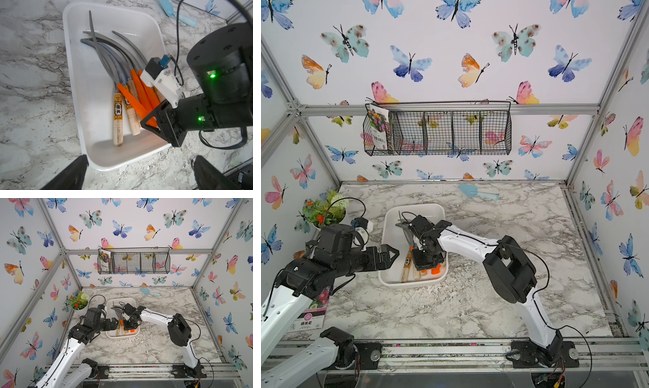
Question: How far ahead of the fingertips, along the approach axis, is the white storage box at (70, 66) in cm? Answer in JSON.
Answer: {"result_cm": 15.3}

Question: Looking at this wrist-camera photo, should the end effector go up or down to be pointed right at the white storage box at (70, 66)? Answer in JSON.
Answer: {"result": "up"}

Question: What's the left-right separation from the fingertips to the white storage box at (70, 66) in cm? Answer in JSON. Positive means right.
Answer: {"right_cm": -13.4}

